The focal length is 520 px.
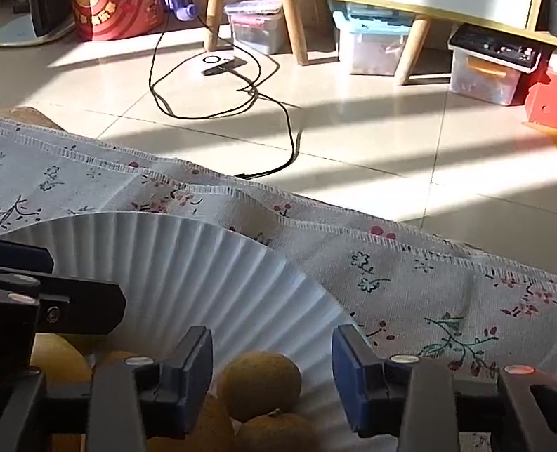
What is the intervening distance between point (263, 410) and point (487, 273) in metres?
0.11

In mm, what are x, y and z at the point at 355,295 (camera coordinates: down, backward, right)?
(25, -185, 27)

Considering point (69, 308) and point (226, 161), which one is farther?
point (226, 161)

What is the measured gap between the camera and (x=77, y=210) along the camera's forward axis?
0.21 m

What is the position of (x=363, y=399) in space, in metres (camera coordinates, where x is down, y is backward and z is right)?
(0.031, -0.088, 0.015)

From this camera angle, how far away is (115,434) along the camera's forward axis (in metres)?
0.07

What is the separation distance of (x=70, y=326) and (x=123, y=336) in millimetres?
22

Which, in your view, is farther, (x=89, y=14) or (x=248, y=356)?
(x=89, y=14)

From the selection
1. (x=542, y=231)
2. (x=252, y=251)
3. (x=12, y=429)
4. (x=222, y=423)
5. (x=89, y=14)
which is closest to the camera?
(x=12, y=429)

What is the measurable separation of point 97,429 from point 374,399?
4.6cm

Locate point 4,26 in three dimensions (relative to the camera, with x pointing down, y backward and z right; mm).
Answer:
(-459, -1023, -631)

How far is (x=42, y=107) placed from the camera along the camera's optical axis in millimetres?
781

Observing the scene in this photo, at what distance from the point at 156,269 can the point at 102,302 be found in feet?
0.08

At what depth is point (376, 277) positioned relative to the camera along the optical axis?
19.1 cm

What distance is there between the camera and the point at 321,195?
0.63 meters

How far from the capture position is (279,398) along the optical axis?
0.400 feet

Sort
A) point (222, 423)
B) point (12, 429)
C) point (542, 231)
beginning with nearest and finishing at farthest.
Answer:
point (12, 429)
point (222, 423)
point (542, 231)

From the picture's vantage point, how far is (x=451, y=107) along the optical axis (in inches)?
30.05

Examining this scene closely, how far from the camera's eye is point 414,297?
0.18 meters

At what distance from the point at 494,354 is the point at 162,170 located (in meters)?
0.16

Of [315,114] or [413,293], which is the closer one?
[413,293]

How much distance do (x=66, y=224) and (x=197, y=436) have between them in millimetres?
91

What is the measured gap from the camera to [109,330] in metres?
0.15
